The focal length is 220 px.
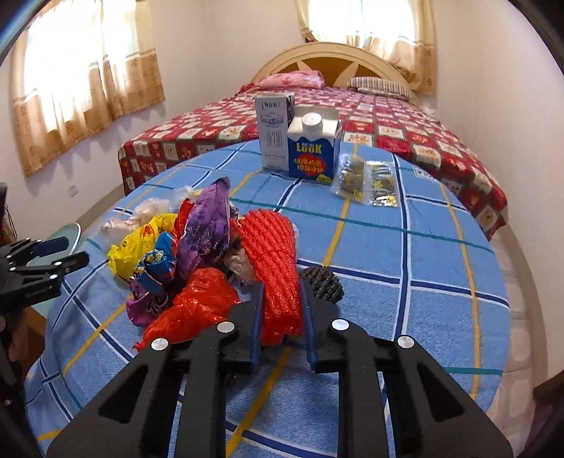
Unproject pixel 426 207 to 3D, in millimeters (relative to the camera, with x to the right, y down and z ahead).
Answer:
(201, -33, 247)

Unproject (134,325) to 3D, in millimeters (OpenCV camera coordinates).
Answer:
(-121, 78, 140)

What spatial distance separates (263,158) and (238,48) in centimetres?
272.0

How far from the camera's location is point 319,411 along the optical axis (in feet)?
0.33

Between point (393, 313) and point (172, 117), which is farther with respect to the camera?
point (172, 117)

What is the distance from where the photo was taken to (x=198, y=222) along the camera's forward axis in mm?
174

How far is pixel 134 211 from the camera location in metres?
0.23

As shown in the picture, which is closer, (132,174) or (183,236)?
(183,236)

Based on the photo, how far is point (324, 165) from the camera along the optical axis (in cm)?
31.0

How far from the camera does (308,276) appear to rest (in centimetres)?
14.6

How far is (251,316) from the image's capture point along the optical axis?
0.08 meters

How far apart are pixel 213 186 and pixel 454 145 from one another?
75.6cm

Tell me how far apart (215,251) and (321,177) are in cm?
21.3

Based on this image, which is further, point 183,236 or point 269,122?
point 269,122

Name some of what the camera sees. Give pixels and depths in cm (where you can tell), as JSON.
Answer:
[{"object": "grey carton", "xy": [275, 130], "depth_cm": 31.7}, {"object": "clear packet", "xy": [367, 176]}, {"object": "orange-red bag", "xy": [190, 310], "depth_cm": 11.5}]

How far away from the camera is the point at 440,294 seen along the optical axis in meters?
0.15

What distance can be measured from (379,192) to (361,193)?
1.14 inches

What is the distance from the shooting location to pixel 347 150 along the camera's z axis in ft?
1.23
